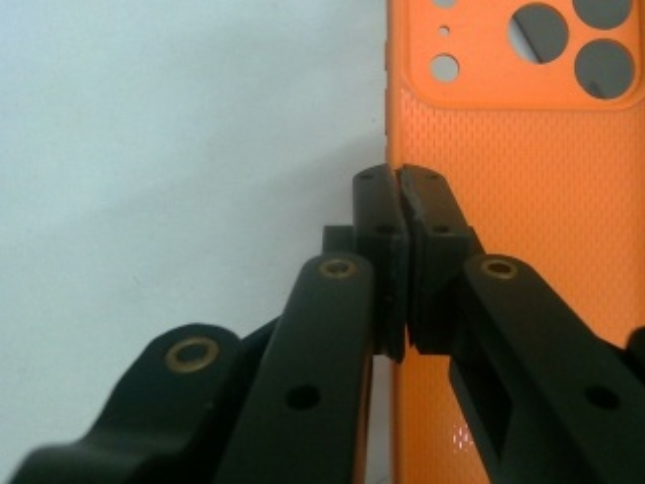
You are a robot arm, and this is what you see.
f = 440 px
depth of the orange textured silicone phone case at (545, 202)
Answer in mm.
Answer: 102 millimeters
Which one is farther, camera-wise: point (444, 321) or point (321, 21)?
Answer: point (321, 21)
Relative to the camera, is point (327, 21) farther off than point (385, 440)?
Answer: yes
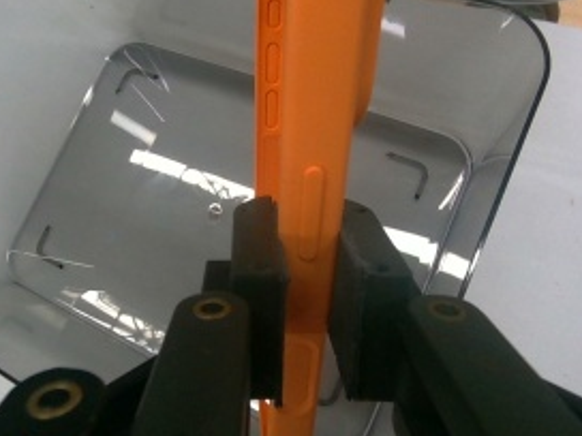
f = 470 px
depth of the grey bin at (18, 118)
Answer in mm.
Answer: 244 millimeters
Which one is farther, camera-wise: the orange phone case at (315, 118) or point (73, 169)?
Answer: point (73, 169)
